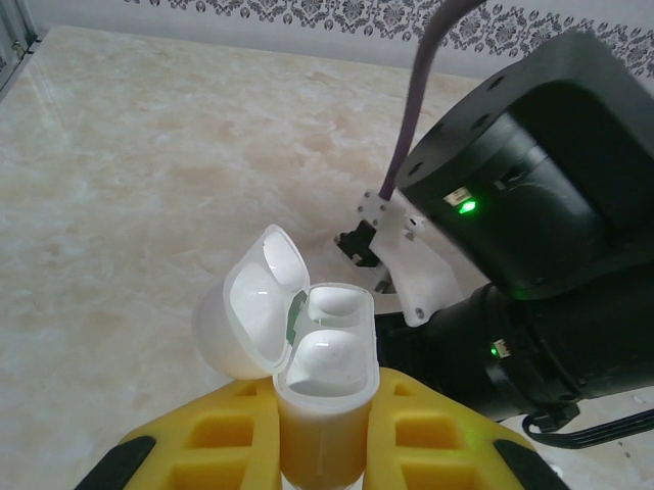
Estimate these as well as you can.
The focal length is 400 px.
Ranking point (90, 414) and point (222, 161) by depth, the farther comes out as point (222, 161).
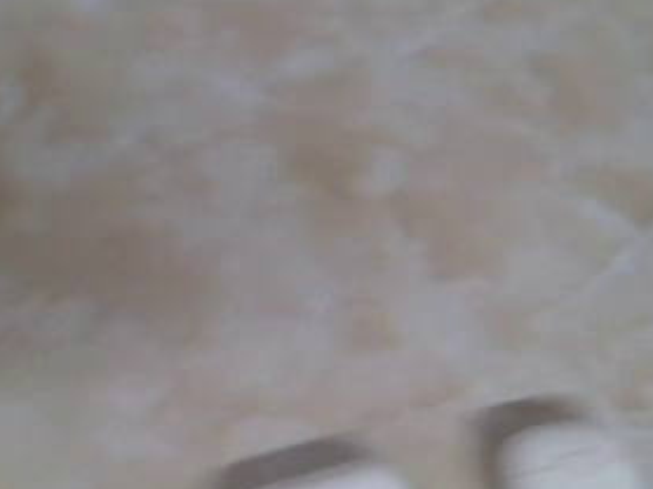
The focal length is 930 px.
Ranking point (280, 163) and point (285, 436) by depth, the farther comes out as point (280, 163).
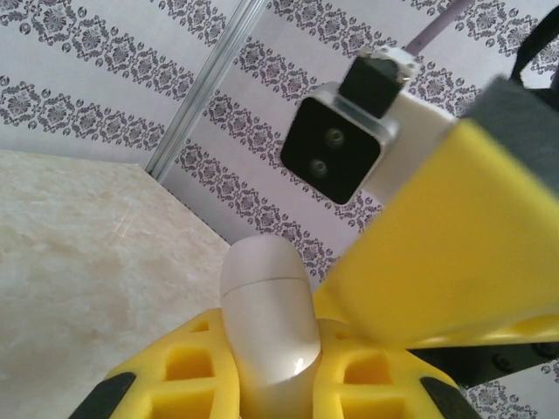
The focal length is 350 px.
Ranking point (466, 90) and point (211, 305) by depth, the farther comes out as point (466, 90).
